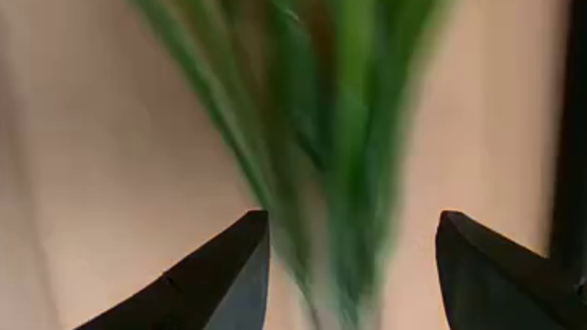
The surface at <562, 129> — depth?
17.9 centimeters
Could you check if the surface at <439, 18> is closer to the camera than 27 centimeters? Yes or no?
Yes
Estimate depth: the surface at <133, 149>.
13.5 centimeters
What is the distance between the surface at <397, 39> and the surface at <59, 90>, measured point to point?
9.6 centimeters
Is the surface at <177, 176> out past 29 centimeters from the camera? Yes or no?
No
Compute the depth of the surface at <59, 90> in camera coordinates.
12.4 centimeters
